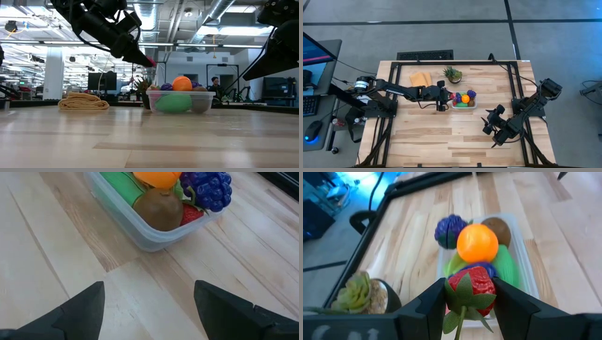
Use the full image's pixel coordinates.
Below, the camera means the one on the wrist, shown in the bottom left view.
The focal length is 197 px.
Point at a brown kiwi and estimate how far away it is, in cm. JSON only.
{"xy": [158, 208], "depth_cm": 18.5}
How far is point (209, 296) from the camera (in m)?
0.088
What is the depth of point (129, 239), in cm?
23.7
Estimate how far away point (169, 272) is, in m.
0.222
